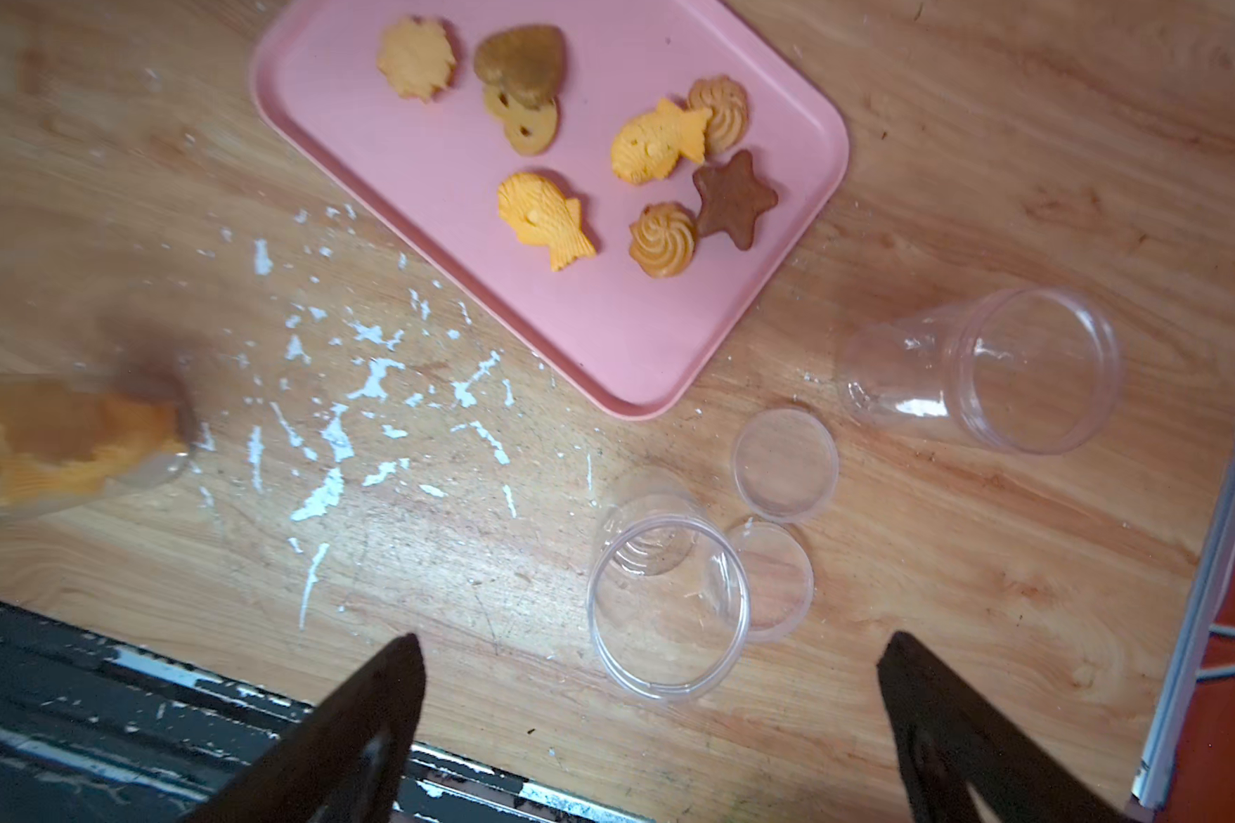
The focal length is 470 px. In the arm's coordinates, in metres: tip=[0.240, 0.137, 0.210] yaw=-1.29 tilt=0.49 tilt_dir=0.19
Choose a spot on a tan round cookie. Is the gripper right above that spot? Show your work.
Tan round cookie: pixel (417, 60)
Where the gripper would land: (641, 487)
Offset right in the image ≈ -0.131 m
Offset up in the image ≈ 0.234 m
Image right, in the arm's axes = (cos(yaw), sin(yaw)) = (cos(-1.29), sin(-1.29)) = (0.277, -0.961)
Image up, in the arm's axes = (-sin(yaw), cos(yaw)) = (0.961, 0.277)
Move = offset right × image right + offset up × image up = -0.131 × (0.277, -0.961) + 0.234 × (0.961, 0.277) = (0.189, 0.191) m
New position = tip + move = (0.240, 0.137) + (0.189, 0.191) = (0.429, 0.328) m
Distance to move = √(0.189² + 0.191²) = 0.269 m
Lined up (within 0.02 m)? 0.269 ≥ 0.02, so no
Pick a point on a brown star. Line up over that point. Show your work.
Brown star: pixel (735, 197)
Where the gripper would land: (641, 487)
Offset right in the image ≈ 0.054 m
Offset up in the image ≈ 0.161 m
Image right, in the arm's axes = (cos(yaw), sin(yaw)) = (cos(-1.29), sin(-1.29)) = (0.277, -0.961)
Image up, in the arm's axes = (-sin(yaw), cos(yaw)) = (0.961, 0.277)
Move = offset right × image right + offset up × image up = 0.054 × (0.277, -0.961) + 0.161 × (0.961, 0.277) = (0.170, -0.007) m
New position = tip + move = (0.240, 0.137) + (0.170, -0.007) = (0.410, 0.130) m
Distance to move = √(0.170² + (-0.007)²) = 0.170 m
Lined up to begin with (within 0.02 m)? 0.170 ≥ 0.02, so no
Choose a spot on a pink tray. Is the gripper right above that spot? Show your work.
Pink tray: pixel (628, 332)
Where the gripper would land: (641, 487)
Offset right in the image ≈ -0.009 m
Offset up in the image ≈ 0.089 m
Image right, in the arm's axes = (cos(yaw), sin(yaw)) = (cos(-1.29), sin(-1.29)) = (0.277, -0.961)
Image up, in the arm's axes = (-sin(yaw), cos(yaw)) = (0.961, 0.277)
Move = offset right × image right + offset up × image up = -0.009 × (0.277, -0.961) + 0.089 × (0.961, 0.277) = (0.083, 0.033) m
New position = tip + move = (0.240, 0.137) + (0.083, 0.033) = (0.323, 0.170) m
Distance to move = √(0.083² + 0.033²) = 0.089 m
Lined up (within 0.02 m)? 0.089 ≥ 0.02, so no
